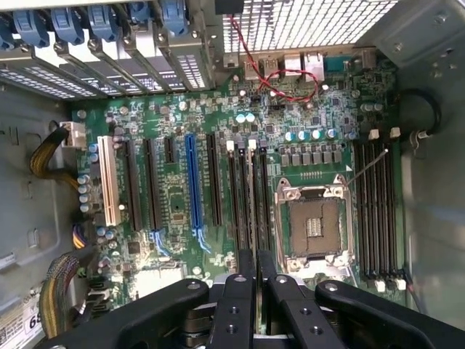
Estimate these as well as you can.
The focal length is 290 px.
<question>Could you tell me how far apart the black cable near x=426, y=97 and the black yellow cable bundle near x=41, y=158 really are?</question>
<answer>31.5 centimeters</answer>
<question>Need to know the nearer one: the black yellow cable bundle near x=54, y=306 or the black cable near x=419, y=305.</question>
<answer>The black yellow cable bundle</answer>
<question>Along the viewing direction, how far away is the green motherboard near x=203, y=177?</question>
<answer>28.8 centimeters</answer>
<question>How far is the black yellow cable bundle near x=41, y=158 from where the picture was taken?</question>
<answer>21.6 centimeters</answer>
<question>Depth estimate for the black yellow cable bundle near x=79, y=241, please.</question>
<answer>25.2 centimeters</answer>
